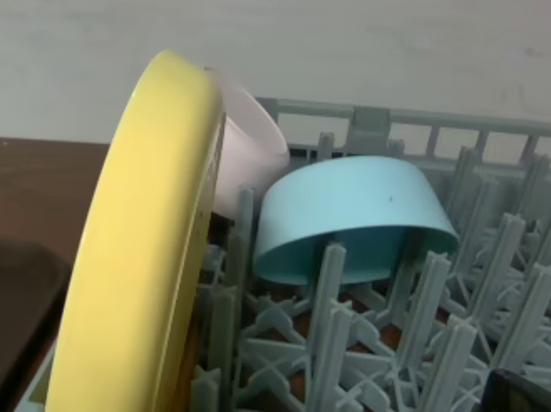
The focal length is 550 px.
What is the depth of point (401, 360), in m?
0.32
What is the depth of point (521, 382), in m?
0.09
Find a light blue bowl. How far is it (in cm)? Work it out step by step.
Position in the image: (359, 201)
Endpoints: (260, 222), (446, 216)
Size in pixels = √((446 - 260)² + (222 - 216)²) = 186 px
Real size ≈ 9.9 cm
Depth = focal length · real size / size in pixels = 550 · 9.9 / 186 = 29.3 cm
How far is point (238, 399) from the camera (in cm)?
29.7
